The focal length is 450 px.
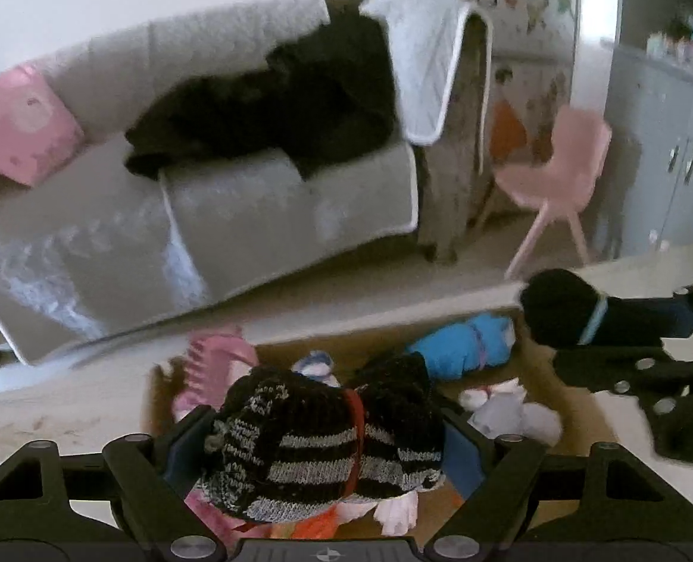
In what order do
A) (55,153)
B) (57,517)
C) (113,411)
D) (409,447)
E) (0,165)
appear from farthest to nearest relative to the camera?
(55,153) → (0,165) → (113,411) → (409,447) → (57,517)

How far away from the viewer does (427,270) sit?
1321 mm

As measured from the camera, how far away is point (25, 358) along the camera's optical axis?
0.989 m

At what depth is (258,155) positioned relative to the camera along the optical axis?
1.000 m

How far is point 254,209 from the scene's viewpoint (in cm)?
97.5

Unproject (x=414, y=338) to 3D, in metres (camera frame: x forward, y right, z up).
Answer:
(0.374, 0.057, -0.048)

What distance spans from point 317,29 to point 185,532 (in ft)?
4.134

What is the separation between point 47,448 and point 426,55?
1.029 meters

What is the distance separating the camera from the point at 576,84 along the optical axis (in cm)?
127.0

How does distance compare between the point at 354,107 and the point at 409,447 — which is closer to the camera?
the point at 409,447

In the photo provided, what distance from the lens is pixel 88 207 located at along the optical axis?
0.905 m

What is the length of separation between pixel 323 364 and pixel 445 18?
2.897 ft

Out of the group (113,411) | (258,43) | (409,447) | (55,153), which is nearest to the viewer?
(409,447)

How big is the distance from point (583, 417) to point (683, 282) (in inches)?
13.91

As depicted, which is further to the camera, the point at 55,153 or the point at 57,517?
the point at 55,153

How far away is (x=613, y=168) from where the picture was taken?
1.218 m

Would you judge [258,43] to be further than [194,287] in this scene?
Yes

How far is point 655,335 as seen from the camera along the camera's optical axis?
0.157m

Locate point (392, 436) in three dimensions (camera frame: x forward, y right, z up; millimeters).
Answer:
(129, 14, -47)

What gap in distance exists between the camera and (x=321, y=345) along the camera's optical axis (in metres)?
0.362

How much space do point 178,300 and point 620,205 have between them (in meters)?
1.346

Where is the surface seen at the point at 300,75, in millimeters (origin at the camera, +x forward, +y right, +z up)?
(989, -105, 497)

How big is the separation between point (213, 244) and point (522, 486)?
981mm
